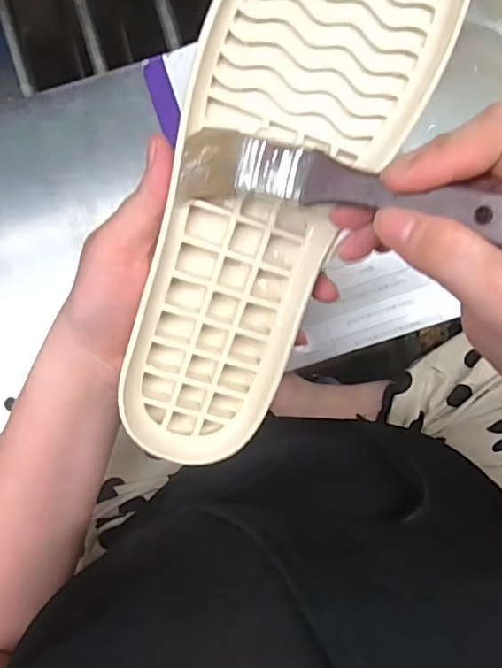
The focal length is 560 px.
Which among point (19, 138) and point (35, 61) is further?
point (35, 61)

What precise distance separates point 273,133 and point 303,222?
4.5 cm

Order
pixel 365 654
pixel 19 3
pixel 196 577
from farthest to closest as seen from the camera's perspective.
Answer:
1. pixel 19 3
2. pixel 196 577
3. pixel 365 654

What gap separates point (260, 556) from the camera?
207 mm

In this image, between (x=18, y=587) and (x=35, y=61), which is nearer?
(x=18, y=587)

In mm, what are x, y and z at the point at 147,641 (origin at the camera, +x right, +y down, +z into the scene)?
(-36, 106, 186)

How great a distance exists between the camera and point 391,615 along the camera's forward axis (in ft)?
0.631

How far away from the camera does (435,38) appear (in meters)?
0.269

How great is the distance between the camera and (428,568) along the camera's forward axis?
0.213 meters

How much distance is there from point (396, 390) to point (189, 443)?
29.6cm

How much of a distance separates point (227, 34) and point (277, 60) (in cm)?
2.5

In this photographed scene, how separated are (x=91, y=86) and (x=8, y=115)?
0.068 m

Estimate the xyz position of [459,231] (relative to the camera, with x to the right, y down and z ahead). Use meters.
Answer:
(0.076, -0.036, 0.207)

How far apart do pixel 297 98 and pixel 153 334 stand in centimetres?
13.3

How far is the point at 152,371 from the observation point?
0.981ft

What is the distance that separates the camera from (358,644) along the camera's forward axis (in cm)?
18.2

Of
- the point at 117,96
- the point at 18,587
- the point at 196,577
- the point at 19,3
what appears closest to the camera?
the point at 196,577

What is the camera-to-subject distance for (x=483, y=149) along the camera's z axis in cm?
20.4

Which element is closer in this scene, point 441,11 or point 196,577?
point 196,577

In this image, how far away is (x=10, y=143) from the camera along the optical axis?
439 mm

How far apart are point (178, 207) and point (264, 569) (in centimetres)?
16.5

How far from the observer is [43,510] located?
315 mm

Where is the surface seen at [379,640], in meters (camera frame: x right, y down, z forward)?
(0.044, 0.105, 0.184)
